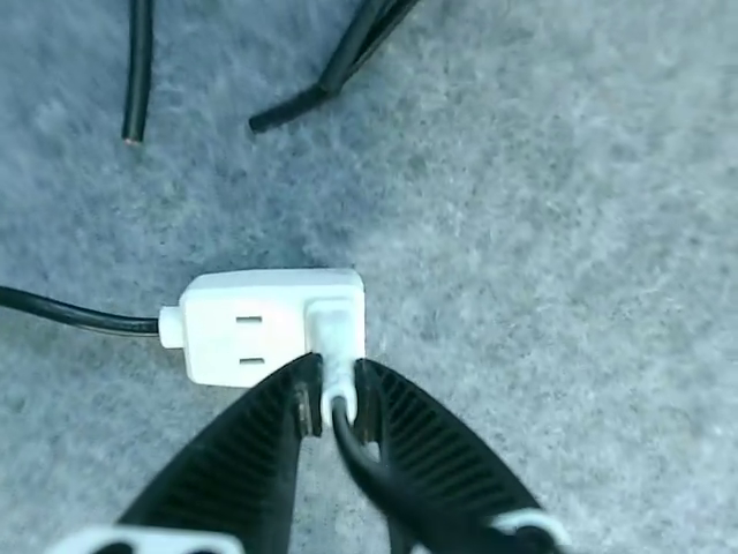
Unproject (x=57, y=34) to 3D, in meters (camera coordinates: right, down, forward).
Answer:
(-0.080, -0.062, 0.136)

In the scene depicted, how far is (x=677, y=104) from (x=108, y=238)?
0.162 metres

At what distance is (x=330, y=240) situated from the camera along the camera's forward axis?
15.2 centimetres

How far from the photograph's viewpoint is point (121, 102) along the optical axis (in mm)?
141

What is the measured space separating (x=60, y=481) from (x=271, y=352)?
102mm

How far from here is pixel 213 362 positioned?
14.1cm

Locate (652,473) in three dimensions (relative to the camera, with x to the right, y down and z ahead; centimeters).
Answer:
(9.6, 6.8, 17.6)

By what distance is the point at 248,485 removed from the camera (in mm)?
89

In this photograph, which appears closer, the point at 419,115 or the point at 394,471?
the point at 394,471

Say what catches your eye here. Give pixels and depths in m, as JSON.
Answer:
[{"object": "white plug", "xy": [333, 329], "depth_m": 0.132}, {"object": "socket block", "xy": [248, 327], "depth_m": 0.137}, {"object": "tabletop", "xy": [554, 174], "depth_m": 0.146}]

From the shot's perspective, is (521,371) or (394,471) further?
(521,371)

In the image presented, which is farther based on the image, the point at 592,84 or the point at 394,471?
the point at 592,84

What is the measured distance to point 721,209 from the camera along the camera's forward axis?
0.148 m

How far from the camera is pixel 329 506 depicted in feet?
0.596

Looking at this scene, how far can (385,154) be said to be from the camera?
0.474 ft

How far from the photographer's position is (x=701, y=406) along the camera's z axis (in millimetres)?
168

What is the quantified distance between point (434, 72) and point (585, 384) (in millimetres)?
106

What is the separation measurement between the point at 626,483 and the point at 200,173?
0.170 m
